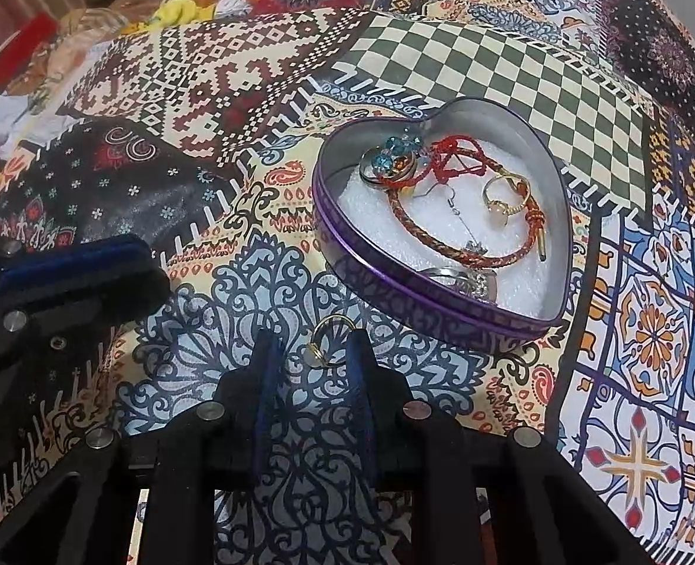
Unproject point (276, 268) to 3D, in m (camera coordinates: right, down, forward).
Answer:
(-0.026, -0.005, 0.132)

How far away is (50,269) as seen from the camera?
3.07 inches

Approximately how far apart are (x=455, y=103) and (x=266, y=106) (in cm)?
10.6

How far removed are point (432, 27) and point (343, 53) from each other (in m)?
0.06

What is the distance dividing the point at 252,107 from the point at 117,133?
85 mm

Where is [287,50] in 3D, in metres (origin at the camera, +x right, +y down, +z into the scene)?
(-0.036, -0.152, 0.202)

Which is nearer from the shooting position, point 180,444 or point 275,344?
point 180,444

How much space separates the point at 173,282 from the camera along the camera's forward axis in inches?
5.13

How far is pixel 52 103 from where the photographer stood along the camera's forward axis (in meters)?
0.23

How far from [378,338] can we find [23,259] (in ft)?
0.39

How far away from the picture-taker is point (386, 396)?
0.294ft

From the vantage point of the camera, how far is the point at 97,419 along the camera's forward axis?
0.10m

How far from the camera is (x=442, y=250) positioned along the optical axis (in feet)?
0.37

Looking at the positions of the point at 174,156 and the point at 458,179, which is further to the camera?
the point at 174,156

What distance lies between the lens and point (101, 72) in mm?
212

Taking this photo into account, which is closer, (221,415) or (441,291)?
(221,415)

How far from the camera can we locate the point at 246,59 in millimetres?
198
